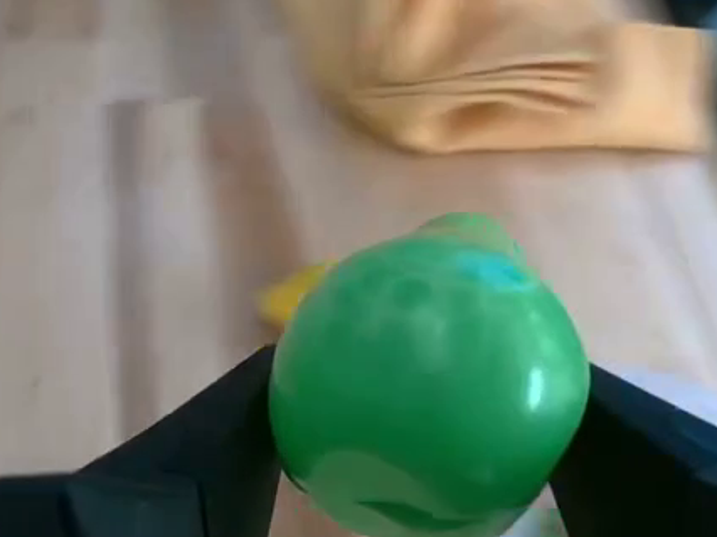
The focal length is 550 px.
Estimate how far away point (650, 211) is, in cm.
34.3
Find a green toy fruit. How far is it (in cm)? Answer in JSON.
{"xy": [428, 391], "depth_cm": 7.1}
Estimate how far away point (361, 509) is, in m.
0.079
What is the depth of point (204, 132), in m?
0.285
